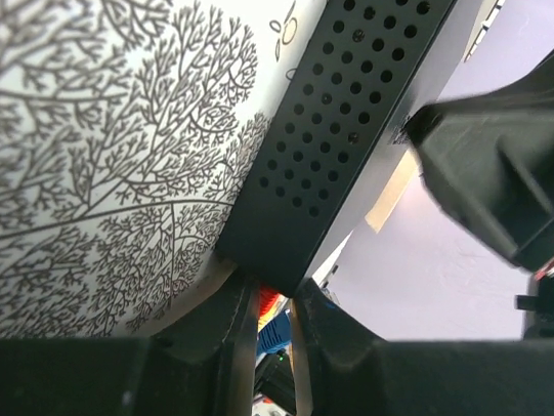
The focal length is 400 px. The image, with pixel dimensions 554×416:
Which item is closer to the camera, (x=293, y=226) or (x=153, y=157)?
(x=153, y=157)

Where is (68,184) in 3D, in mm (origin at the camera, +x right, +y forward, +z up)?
(-27, 51, 3)

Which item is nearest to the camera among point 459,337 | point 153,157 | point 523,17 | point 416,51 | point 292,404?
point 153,157

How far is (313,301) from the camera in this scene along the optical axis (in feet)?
0.330

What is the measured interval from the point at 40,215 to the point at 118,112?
0.016 metres

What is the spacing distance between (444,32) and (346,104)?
0.027 meters

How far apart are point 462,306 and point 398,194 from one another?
264mm

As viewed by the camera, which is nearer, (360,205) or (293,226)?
(293,226)

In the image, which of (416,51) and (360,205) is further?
(360,205)

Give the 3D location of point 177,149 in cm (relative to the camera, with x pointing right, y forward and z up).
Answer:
(-1.7, 6.9, 1.0)

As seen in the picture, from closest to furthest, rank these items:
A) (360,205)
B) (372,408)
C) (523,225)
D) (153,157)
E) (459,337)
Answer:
(372,408) < (153,157) < (360,205) < (523,225) < (459,337)

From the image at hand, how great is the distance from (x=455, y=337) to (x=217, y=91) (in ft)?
2.478

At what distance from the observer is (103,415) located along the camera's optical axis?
0.029m

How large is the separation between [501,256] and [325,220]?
11.7cm

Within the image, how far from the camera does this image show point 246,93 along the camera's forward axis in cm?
8.0

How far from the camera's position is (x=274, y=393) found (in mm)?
501

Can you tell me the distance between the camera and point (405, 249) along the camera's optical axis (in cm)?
70.3

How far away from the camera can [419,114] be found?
13.2cm

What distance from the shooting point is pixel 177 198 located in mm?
78

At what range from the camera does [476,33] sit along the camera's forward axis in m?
0.415

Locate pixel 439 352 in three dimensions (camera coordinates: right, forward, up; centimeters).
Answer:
(1.3, 3.3, -1.2)

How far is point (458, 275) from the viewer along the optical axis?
675 mm

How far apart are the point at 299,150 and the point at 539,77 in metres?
0.134
